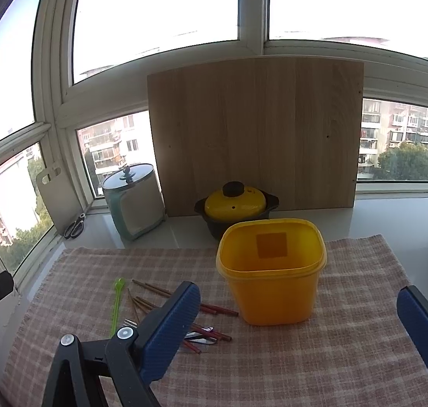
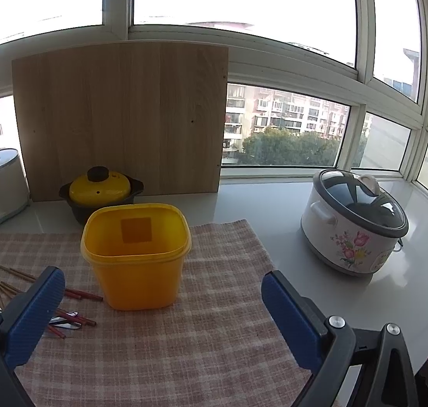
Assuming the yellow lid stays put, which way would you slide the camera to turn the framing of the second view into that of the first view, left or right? Left
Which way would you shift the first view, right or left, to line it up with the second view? Left
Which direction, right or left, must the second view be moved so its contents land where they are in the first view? Right
